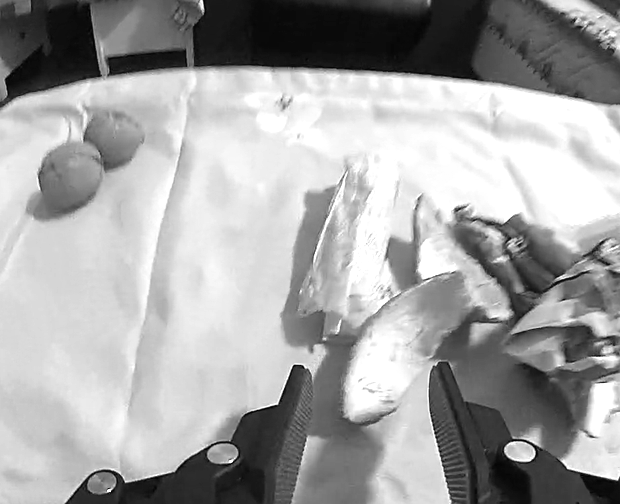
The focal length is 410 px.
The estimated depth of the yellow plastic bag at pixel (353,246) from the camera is sixteen centimetres.
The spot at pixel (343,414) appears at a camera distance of thirteen centimetres.
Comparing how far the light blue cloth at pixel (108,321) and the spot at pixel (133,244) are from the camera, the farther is the spot at pixel (133,244).
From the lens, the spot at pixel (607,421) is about thirteen centimetres away.
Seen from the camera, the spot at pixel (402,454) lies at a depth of thirteen centimetres.
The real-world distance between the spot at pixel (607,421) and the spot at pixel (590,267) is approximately seven centimetres.
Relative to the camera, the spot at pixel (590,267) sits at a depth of thirteen centimetres.
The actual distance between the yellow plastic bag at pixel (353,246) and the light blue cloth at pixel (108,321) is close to eleven centimetres.
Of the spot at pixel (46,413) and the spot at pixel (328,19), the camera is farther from the spot at pixel (328,19).
